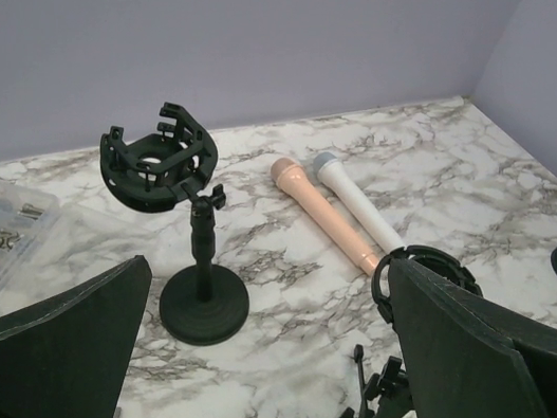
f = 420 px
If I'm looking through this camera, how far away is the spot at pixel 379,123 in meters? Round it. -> About 0.85 meters
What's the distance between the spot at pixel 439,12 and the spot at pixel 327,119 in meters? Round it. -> About 0.29 meters
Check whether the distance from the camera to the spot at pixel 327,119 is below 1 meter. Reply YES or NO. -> YES
